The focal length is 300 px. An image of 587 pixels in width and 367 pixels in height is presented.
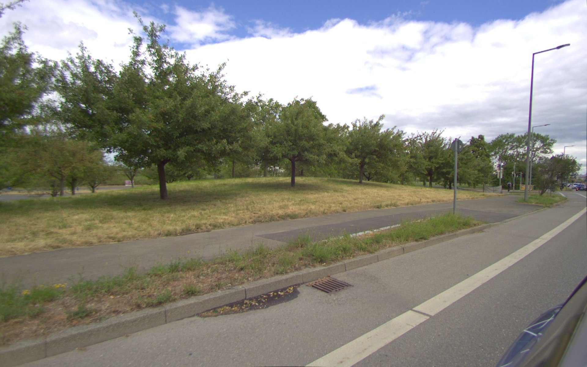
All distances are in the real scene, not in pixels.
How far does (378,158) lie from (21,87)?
19139mm

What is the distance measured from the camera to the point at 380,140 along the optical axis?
22.0 metres

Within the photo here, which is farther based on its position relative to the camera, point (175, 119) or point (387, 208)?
point (387, 208)

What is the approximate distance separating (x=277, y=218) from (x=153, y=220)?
12.4 feet

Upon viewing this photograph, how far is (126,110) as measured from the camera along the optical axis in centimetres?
1048

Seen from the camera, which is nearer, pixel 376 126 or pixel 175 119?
pixel 175 119

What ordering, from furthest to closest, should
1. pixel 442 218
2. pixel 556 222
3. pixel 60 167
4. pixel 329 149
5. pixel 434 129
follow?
pixel 434 129
pixel 60 167
pixel 329 149
pixel 556 222
pixel 442 218

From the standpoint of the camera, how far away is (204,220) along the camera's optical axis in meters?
8.75

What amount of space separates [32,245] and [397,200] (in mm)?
14517

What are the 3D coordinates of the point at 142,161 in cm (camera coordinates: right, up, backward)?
(-484, 58, -1000)

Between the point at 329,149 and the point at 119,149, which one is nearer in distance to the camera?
the point at 119,149

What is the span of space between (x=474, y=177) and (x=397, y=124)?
1645 centimetres

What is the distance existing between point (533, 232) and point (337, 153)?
32.9ft

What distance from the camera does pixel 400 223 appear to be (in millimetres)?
8678

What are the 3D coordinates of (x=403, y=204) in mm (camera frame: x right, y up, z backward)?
(5988, -1247, -16011)

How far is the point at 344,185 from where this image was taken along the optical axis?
845 inches

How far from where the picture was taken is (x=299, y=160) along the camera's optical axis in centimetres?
2080

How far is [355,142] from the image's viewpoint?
22.1 meters

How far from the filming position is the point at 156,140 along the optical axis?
9.60 meters

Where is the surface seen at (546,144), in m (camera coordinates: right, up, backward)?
(60.24, 8.04, -71.24)

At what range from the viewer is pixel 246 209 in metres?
11.0

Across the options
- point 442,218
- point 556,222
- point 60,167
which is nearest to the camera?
point 442,218

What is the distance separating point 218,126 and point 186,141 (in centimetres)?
119
